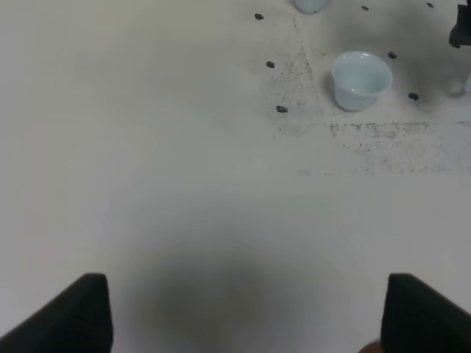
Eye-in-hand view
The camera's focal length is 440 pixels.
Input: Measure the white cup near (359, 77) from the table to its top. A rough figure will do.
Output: roughly 39mm
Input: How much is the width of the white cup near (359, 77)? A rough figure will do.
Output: roughly 53mm
